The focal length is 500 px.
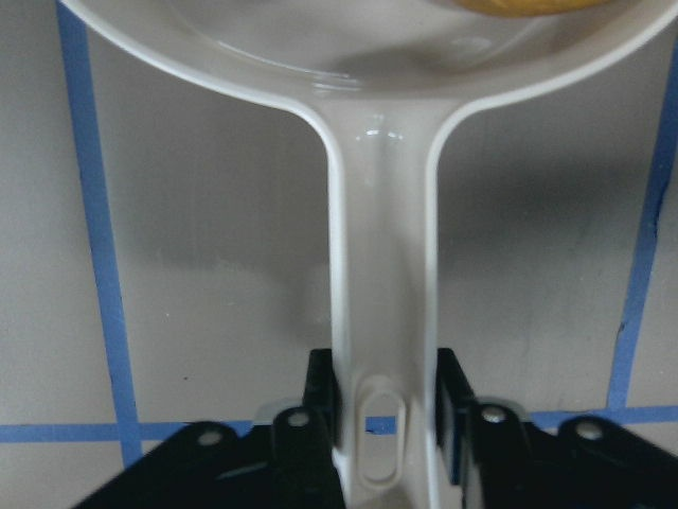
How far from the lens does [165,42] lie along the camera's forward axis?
167mm

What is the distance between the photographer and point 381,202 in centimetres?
15.4

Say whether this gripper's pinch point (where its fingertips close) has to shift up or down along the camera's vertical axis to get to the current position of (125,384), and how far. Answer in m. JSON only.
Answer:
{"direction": "down", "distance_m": 0.021}

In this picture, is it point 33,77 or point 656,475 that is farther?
point 33,77

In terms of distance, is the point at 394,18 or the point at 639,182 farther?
the point at 639,182

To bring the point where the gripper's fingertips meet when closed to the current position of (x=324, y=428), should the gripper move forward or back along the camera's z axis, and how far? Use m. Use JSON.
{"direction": "back", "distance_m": 0.053}

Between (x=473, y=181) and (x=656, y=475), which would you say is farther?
(x=473, y=181)

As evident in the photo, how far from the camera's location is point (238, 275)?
214 millimetres

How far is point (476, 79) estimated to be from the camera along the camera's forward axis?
0.179 metres

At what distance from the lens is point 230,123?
0.641 feet

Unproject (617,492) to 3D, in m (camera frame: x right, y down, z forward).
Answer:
(0.052, 0.046, 0.096)

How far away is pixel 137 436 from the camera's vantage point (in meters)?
0.234

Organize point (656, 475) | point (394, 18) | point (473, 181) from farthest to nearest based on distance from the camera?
point (473, 181), point (394, 18), point (656, 475)

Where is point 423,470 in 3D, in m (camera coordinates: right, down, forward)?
(0.022, 0.065, 0.147)

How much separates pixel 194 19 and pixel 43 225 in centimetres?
10.3

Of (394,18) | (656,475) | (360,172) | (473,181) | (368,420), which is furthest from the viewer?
(368,420)

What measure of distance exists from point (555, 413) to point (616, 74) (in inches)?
6.22

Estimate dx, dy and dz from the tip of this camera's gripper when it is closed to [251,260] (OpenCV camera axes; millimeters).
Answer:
(-53, -36, 53)

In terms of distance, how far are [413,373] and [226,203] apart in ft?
0.345

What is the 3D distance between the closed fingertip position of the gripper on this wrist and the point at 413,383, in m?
0.012

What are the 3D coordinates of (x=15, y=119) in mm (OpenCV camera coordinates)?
(-128, -52, 190)

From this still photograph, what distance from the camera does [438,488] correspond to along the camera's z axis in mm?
147

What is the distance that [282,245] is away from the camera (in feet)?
0.693

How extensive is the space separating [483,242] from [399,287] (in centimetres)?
7.7

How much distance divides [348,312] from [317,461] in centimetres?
6.8

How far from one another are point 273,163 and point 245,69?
38mm

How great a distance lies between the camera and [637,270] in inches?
8.86
